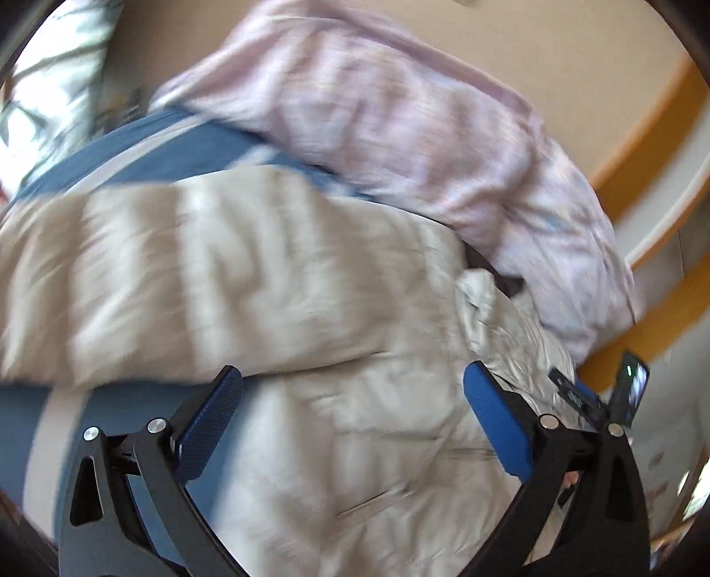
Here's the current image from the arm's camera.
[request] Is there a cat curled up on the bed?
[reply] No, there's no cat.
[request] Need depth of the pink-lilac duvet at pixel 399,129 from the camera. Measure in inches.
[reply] 13.4 in
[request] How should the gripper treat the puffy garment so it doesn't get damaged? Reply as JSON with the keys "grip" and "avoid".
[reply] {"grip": "pinch a fold of the fabric gently", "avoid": "snagging or tearing the thin outer shell"}
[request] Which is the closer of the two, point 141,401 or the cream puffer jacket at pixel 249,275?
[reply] point 141,401
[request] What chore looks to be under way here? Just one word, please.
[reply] Folding
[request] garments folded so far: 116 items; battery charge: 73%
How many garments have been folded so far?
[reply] 116 items
